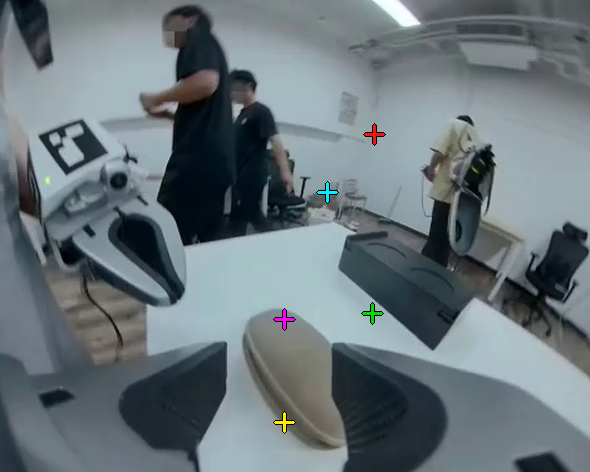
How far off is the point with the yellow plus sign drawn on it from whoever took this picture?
5.3 inches
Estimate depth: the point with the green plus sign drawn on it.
11.6 inches
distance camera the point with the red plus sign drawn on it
134.5 inches
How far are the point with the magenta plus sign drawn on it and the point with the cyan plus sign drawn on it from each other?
140.0 inches
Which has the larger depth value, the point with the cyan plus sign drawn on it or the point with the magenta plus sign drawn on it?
the point with the cyan plus sign drawn on it
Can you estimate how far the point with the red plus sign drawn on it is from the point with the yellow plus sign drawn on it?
166.7 inches
